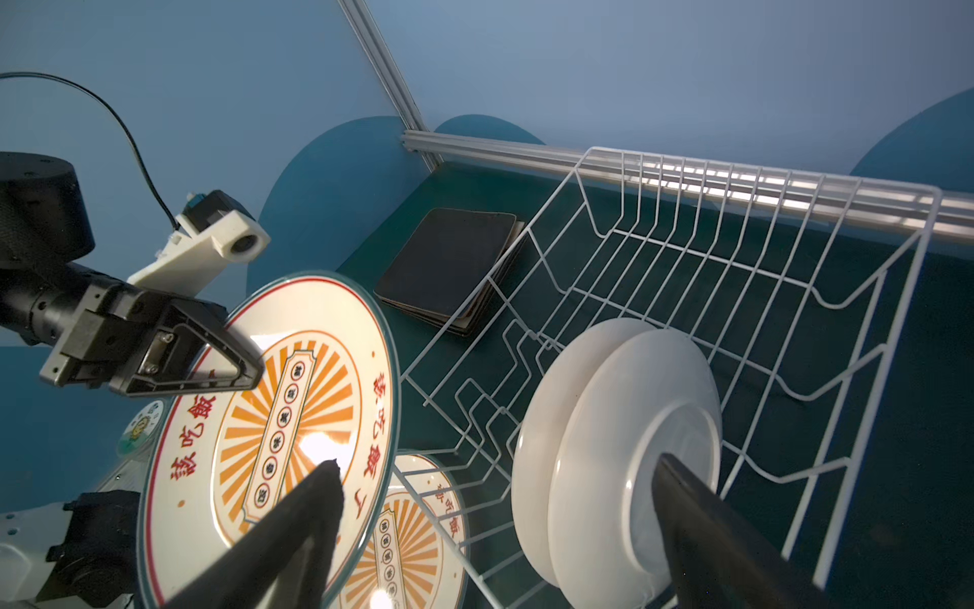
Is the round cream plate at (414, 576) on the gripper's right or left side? Left.
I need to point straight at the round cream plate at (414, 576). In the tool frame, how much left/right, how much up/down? Left by 7.3cm; down by 31.5cm.
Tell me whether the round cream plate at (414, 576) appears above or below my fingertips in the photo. Below.
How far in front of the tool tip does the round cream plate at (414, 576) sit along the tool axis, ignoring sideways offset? 11.8cm.
